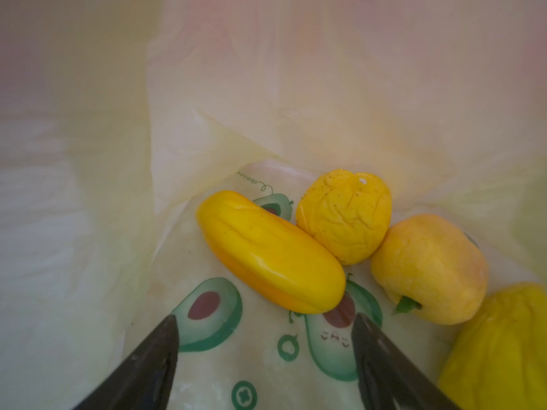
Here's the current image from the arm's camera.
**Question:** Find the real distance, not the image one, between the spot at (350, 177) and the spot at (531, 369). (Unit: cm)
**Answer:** 13.6 cm

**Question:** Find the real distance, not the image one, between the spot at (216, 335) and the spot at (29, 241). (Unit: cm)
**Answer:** 18.3 cm

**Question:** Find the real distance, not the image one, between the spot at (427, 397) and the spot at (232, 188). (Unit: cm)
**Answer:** 20.5 cm

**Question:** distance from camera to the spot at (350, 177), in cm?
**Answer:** 17.5 cm

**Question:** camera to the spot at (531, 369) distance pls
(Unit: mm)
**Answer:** 131 mm

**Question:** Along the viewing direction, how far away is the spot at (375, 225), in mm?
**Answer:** 157 mm

